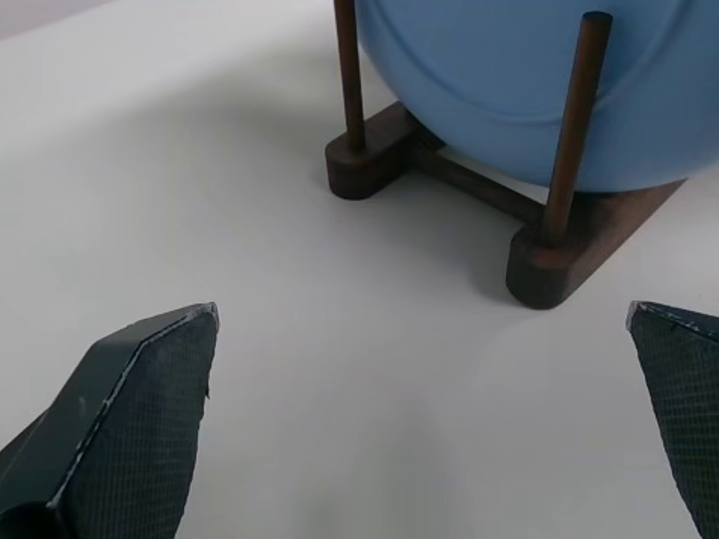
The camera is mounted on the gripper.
Can the camera see the wooden dish rack right now? Yes or no?
Yes.

Checking: how far is the spot at pixel x=156, y=434 from my camera right now? Answer in centimetres. Leave out the unit.
7.5

Nearer to camera: the spot at pixel x=121, y=397, or the spot at pixel x=508, y=91?
spot at pixel x=121, y=397

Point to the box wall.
No box wall in this image.

